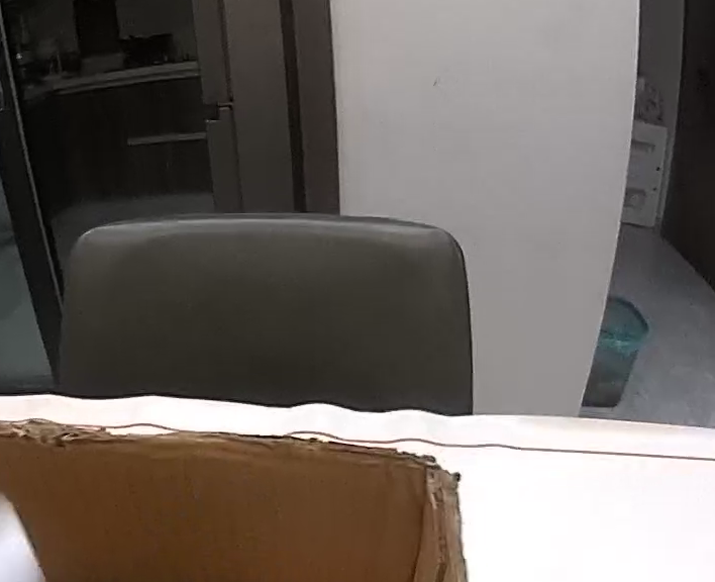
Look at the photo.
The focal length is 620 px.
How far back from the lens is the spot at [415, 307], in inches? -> 20.8 inches
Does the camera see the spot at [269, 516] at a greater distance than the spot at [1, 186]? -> nope
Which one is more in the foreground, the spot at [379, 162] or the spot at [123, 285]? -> the spot at [123, 285]
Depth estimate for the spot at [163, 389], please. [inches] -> 21.3 inches
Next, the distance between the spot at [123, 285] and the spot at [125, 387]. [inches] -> 3.8 inches
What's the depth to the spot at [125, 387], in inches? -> 21.3 inches
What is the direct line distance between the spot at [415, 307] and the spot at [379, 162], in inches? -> 29.6 inches
